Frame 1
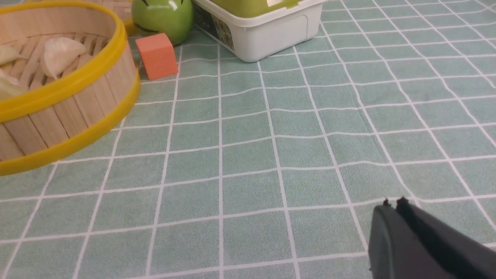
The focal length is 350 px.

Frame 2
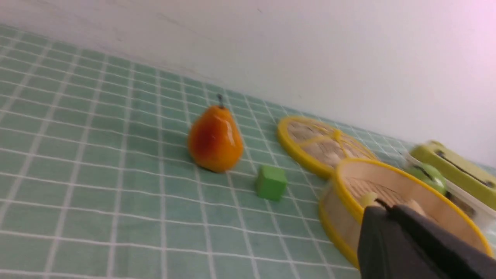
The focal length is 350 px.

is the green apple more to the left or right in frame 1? left
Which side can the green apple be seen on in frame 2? right
